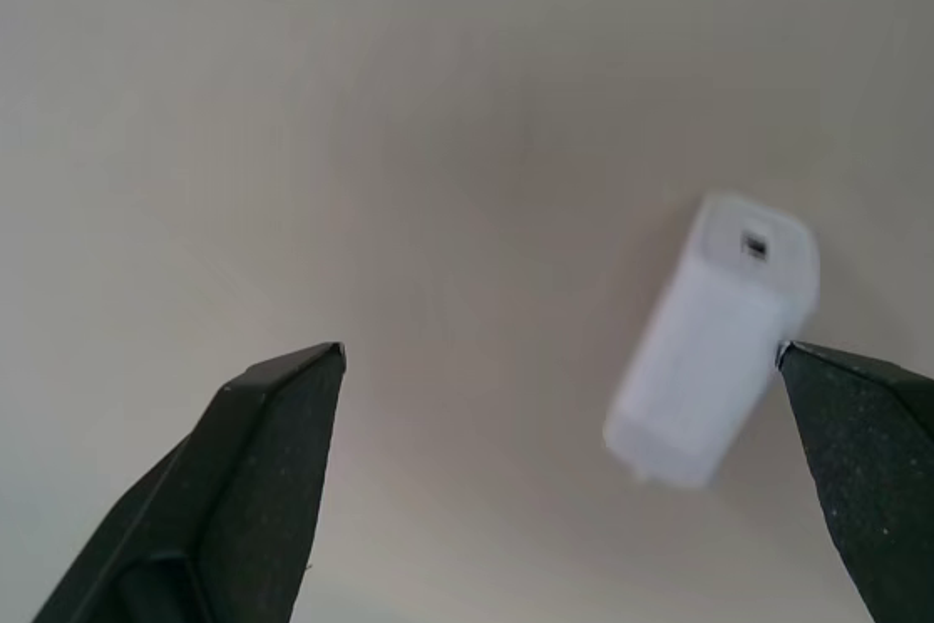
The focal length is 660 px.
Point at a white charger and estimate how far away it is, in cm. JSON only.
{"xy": [712, 339], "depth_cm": 11.2}
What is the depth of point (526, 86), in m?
0.129
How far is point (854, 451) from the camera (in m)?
0.084
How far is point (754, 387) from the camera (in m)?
0.114
